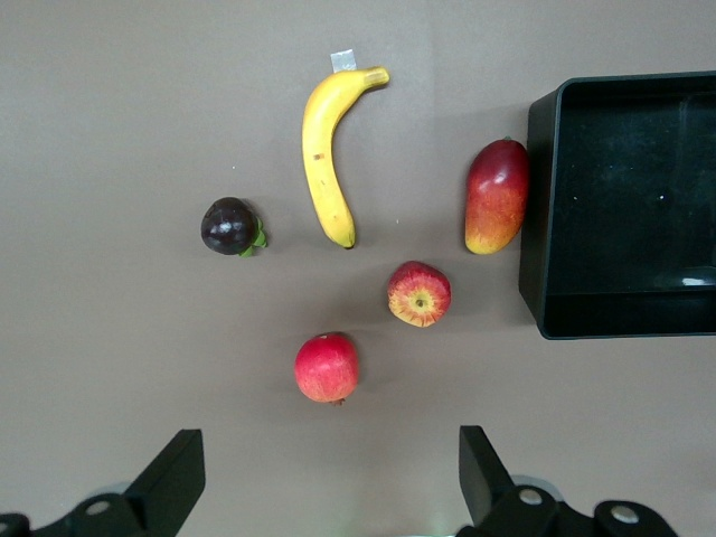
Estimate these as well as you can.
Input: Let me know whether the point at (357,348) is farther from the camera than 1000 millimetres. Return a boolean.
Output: false
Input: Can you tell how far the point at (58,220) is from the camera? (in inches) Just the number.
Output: 20.1
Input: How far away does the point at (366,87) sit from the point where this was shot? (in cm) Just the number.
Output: 43.8
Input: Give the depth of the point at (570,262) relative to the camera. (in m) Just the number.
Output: 0.505
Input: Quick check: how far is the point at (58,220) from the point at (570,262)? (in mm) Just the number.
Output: 606
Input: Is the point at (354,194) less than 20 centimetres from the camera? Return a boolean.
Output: false
